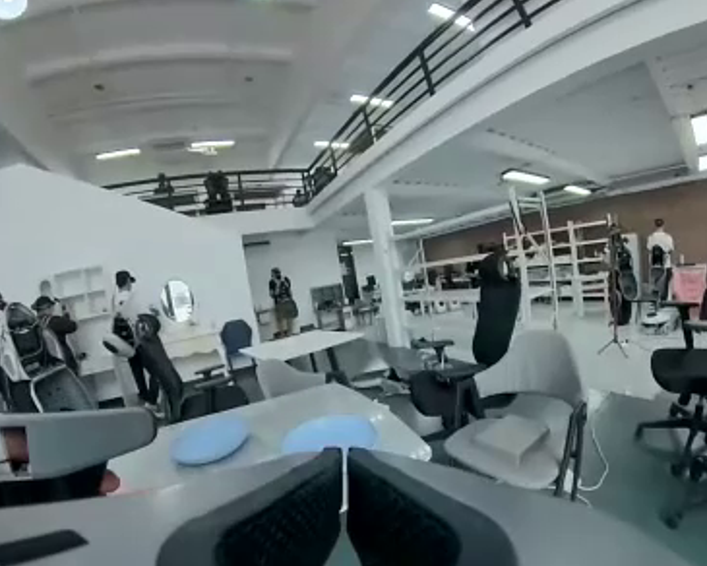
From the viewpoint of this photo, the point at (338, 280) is 7.06 metres away.
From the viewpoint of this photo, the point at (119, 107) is 4.99 metres away.
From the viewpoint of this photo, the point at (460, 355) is 3.51 metres away.
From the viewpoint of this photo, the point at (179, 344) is 3.31 metres away.
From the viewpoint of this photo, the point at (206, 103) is 5.97 metres away.
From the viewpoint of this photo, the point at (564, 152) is 3.90 metres away.
